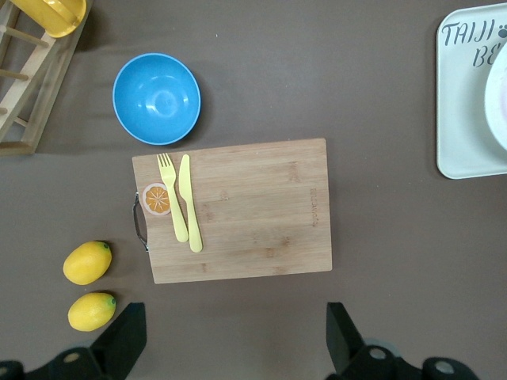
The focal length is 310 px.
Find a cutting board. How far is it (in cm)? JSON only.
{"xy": [238, 207], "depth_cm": 53.7}
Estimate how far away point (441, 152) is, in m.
0.517
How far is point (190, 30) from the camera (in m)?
0.494
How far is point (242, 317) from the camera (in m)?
0.592
